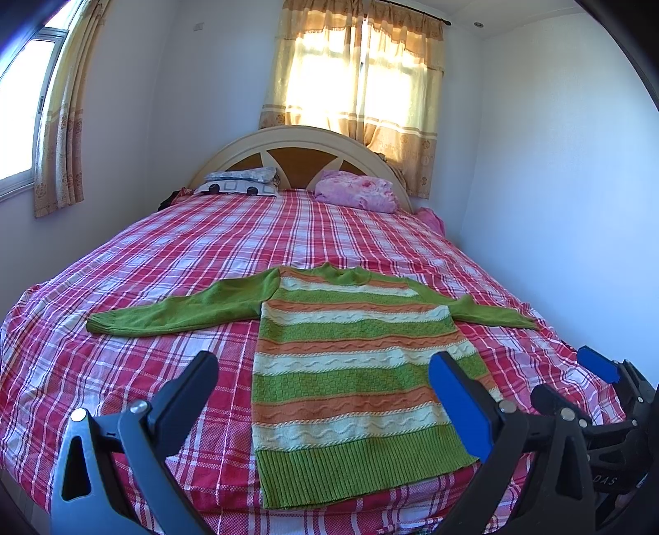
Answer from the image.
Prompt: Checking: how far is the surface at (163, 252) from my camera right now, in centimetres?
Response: 68.5 cm

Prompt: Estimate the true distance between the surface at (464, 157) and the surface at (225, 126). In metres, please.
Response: 2.196 m

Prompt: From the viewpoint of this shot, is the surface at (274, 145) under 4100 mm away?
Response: Yes

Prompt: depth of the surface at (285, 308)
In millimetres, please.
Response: 509 mm

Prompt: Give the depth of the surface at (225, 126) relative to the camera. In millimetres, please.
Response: 1724 mm

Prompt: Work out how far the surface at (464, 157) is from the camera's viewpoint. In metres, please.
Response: 1.914 m

